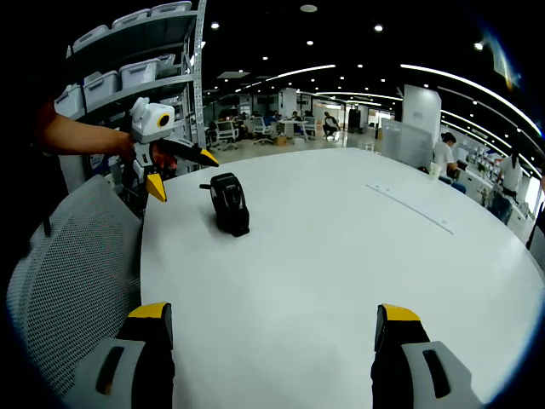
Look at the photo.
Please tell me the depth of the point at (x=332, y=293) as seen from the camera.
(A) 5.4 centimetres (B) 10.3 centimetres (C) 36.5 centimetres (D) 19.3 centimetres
D

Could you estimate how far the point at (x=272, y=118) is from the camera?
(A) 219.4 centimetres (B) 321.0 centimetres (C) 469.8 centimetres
C

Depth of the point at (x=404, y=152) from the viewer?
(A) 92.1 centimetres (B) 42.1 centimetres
A

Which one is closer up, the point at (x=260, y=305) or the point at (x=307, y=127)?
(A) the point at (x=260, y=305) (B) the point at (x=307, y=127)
A

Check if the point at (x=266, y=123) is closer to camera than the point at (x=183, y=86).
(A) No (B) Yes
A

